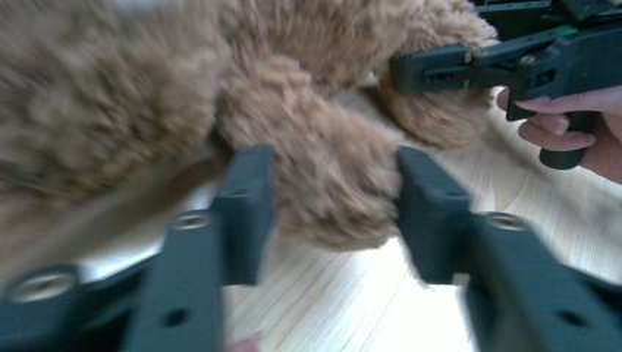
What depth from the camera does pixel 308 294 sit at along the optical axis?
12.8 cm

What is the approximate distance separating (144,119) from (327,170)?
0.07m

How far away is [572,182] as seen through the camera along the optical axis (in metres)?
0.25

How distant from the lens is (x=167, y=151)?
120 mm

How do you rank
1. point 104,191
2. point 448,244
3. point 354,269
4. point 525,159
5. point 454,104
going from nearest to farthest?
point 448,244
point 104,191
point 354,269
point 454,104
point 525,159

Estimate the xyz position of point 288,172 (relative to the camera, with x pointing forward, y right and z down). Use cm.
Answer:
(10.0, -0.7, -0.1)

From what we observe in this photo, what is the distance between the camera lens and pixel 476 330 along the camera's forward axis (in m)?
0.07

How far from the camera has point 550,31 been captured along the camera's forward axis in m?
0.16

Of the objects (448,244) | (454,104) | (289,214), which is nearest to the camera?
(448,244)

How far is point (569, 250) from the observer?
0.20 m

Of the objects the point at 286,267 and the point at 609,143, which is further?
the point at 609,143

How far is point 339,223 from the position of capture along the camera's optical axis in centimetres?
9.5

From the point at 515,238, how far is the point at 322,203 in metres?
0.05

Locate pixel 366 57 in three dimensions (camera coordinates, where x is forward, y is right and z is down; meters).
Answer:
(0.159, 0.028, -0.059)

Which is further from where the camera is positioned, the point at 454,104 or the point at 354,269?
the point at 454,104

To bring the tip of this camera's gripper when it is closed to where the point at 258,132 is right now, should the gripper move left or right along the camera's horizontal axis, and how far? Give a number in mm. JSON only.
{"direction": "left", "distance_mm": 23}

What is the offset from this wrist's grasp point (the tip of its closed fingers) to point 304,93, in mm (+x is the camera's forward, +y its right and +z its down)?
(4, -7, -24)

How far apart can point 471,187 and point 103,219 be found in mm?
198

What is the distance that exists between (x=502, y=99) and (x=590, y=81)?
50 mm

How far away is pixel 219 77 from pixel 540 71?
14.3cm

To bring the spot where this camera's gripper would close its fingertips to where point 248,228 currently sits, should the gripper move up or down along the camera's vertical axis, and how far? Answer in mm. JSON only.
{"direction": "down", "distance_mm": 17}

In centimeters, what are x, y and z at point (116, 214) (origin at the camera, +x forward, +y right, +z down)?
(11.8, -7.3, 1.4)

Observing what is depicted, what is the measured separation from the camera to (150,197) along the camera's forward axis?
4.97 inches

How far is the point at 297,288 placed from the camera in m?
0.13

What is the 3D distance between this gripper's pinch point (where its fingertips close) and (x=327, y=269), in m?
0.05

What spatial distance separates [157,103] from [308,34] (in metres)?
0.07

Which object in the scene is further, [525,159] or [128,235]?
[525,159]
